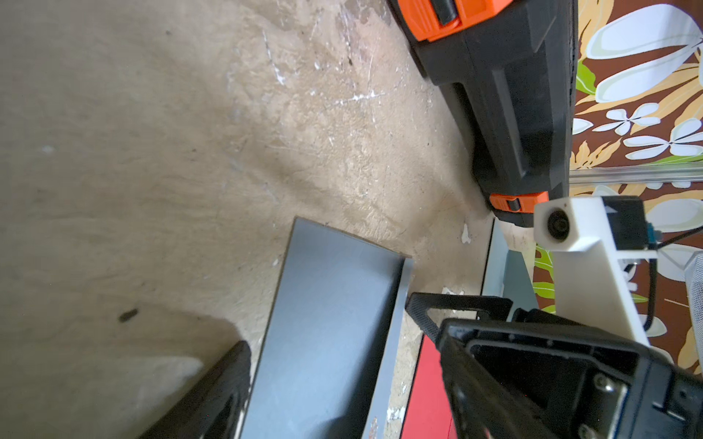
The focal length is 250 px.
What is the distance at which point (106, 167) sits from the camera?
2.66 inches

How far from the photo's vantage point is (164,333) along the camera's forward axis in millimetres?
78

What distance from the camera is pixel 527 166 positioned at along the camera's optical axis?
231 mm

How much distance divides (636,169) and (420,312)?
0.84 m

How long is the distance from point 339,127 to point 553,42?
6.85 inches

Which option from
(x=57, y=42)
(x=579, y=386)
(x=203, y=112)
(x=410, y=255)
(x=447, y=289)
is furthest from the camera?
(x=447, y=289)

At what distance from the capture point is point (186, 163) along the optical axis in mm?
81

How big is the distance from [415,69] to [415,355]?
0.683 ft

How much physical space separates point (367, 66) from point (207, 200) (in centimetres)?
11.4

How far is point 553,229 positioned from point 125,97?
22.4cm

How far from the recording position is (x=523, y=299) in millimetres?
378

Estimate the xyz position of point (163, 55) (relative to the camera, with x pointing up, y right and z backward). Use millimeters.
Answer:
(46, -57, -75)

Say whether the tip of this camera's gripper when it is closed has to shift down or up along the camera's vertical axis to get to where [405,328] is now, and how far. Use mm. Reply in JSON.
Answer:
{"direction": "down", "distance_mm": 30}

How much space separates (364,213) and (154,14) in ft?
0.37

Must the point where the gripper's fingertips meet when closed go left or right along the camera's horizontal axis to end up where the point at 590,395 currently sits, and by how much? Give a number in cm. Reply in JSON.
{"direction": "right", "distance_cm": 10.5}

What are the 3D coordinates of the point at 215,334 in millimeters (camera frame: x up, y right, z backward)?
(-40, -48, -89)

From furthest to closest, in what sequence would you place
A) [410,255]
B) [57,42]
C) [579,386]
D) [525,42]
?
[410,255] > [525,42] > [579,386] > [57,42]

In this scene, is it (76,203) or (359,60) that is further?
(359,60)

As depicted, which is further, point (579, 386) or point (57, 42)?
point (579, 386)

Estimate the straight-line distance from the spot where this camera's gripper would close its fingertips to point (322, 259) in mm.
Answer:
42

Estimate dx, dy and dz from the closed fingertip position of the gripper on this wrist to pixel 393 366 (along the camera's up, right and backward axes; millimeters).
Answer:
(-49, 31, -77)

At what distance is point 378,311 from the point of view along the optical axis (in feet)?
0.51

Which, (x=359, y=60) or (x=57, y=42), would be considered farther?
(x=359, y=60)

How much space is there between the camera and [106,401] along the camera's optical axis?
69 millimetres

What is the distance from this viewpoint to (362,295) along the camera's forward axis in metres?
0.14

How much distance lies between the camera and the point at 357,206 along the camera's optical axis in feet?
0.46

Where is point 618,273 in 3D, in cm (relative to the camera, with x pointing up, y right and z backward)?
(-3.0, 15.0, -13.6)
